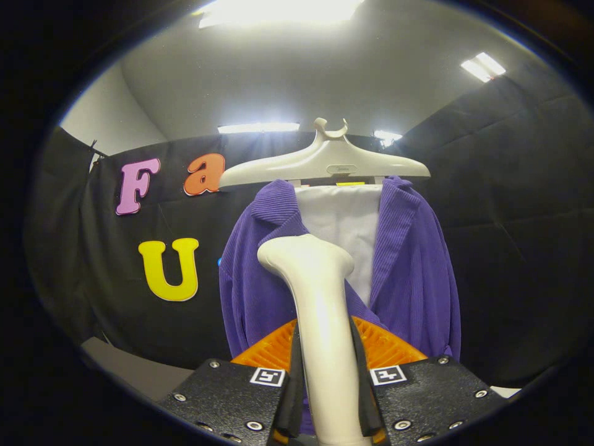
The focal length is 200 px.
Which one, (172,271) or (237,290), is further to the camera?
(172,271)

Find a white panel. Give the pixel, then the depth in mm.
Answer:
(345,229), 289 mm

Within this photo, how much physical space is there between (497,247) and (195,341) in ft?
4.272

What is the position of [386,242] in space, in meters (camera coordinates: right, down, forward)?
(0.126, 0.031, 0.266)

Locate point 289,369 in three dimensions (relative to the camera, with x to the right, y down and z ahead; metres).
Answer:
(-0.007, 0.076, 0.070)

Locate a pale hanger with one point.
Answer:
(327, 162)

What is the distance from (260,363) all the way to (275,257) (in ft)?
0.339

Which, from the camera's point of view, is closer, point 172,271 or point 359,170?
point 359,170

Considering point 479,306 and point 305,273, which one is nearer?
point 305,273

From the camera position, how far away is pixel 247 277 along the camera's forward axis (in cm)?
25.6

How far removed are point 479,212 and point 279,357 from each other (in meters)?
0.798

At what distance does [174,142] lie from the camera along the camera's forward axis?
947mm

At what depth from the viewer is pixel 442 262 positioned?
269 mm

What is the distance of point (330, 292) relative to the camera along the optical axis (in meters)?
0.126

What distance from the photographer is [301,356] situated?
3.24 inches

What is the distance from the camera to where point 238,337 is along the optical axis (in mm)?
244

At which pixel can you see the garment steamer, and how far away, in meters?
[320,310], 0.114 meters

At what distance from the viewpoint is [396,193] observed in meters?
0.281

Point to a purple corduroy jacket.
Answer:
[413,272]

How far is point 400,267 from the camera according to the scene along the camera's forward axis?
0.859ft

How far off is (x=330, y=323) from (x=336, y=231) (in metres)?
0.194
